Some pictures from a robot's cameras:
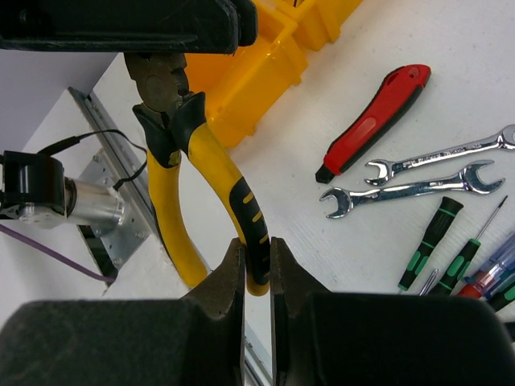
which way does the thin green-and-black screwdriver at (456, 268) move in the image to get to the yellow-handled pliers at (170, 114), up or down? up
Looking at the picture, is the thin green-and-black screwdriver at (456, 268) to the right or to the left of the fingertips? right
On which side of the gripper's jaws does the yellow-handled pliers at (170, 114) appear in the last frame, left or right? left
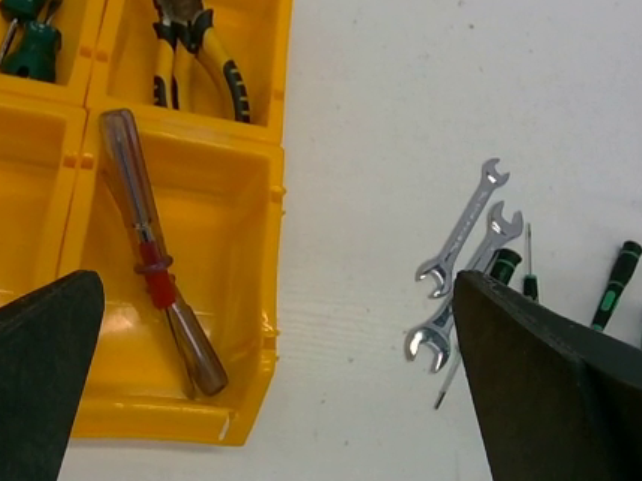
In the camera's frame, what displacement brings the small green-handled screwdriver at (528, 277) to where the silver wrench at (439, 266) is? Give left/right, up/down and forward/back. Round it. left 8 cm, up 1 cm, back 2 cm
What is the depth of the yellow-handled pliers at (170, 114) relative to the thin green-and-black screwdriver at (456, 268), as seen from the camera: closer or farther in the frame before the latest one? closer
